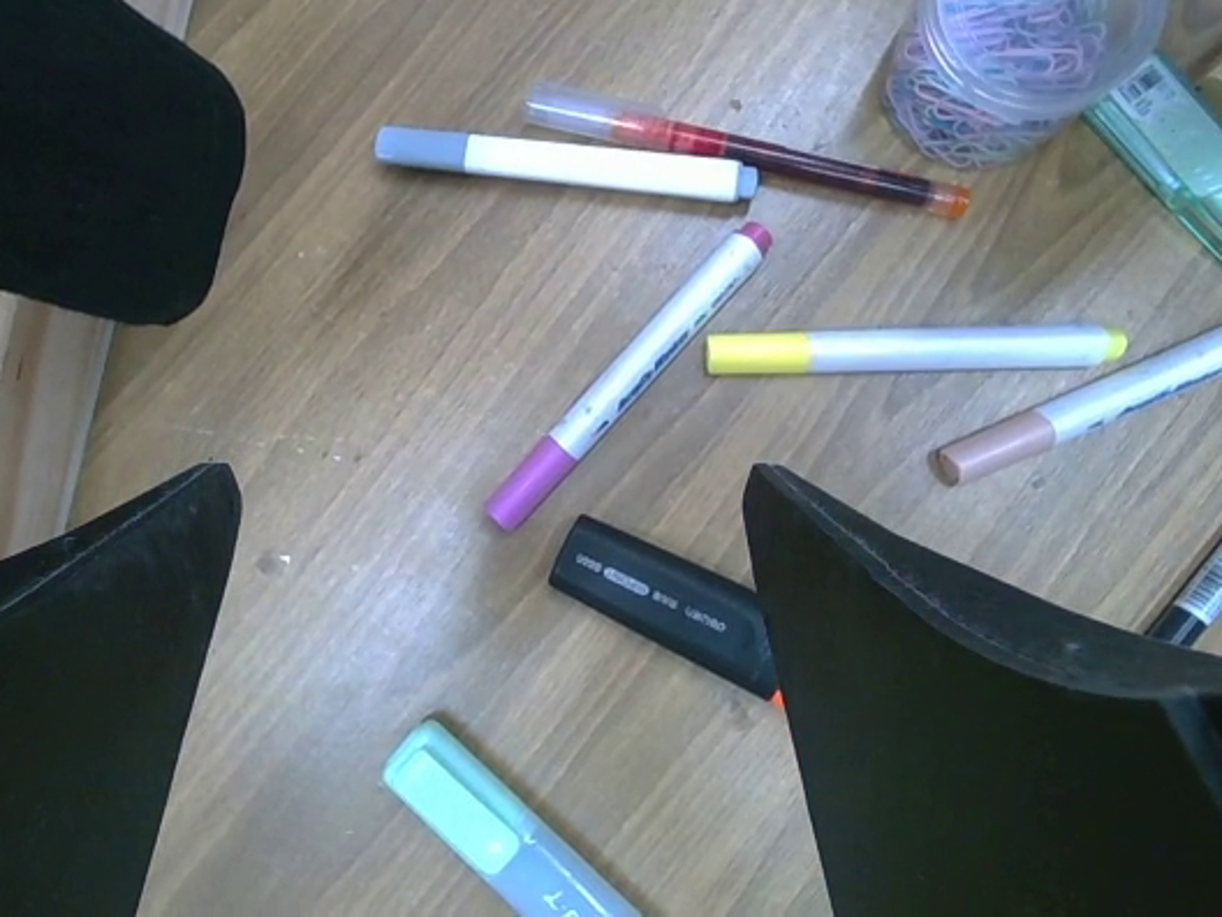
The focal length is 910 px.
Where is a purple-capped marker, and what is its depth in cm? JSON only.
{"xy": [630, 373], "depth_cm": 27.7}
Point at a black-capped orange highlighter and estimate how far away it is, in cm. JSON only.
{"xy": [672, 600], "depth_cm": 26.4}
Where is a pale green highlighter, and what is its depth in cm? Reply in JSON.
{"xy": [498, 837], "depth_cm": 25.8}
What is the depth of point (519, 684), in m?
0.279
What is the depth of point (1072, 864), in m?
0.063
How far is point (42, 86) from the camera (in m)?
0.161
